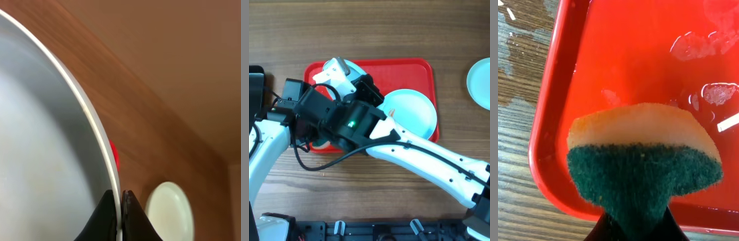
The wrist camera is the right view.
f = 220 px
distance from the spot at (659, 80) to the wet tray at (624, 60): 2.5 centimetres
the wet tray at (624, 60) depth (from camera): 13.0 centimetres
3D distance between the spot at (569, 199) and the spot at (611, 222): 8.5 centimetres
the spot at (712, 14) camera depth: 12.8 centimetres
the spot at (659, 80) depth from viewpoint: 13.7 centimetres
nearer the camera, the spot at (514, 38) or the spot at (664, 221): the spot at (664, 221)
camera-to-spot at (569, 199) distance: 14.2 centimetres
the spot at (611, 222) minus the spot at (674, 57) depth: -6.9 centimetres
